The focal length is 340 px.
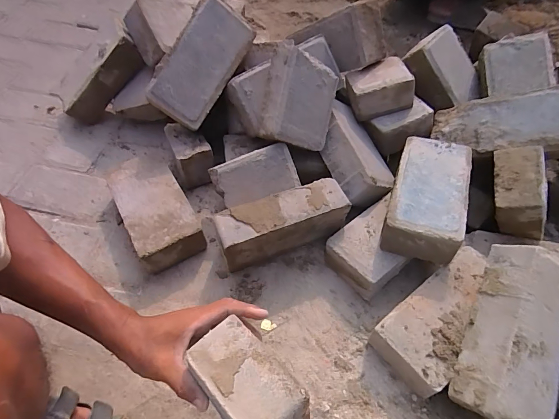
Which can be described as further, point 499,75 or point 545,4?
point 545,4

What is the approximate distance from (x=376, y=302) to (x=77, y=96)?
70.3 cm

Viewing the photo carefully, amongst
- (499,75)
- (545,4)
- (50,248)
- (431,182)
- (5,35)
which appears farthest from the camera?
(545,4)

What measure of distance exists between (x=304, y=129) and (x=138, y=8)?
38.0 centimetres

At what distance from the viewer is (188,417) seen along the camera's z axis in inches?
17.74

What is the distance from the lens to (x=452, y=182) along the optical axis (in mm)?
526

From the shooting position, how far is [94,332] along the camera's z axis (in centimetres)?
34.4

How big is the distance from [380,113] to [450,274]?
1.031 ft

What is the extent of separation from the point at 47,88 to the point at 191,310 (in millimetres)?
753

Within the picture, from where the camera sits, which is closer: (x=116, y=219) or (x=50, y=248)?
(x=50, y=248)

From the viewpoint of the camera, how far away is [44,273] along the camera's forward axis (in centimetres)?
34.3

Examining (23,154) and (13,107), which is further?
(13,107)

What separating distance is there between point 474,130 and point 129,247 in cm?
63.3

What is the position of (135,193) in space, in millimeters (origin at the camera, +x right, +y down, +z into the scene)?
(-247, -27, 592)

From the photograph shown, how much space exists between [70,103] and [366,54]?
1.972 ft

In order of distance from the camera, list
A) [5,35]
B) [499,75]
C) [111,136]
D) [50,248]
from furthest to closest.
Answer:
[5,35] > [111,136] > [499,75] > [50,248]

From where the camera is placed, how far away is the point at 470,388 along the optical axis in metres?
0.394

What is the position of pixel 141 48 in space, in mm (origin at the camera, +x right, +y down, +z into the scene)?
(-262, -304, 662)

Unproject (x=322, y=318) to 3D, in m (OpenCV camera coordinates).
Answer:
(0.068, 0.174, 0.538)

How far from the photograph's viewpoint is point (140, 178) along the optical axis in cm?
60.9

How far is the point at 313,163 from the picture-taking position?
25.87 inches

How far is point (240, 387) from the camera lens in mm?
284

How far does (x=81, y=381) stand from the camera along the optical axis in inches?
18.34
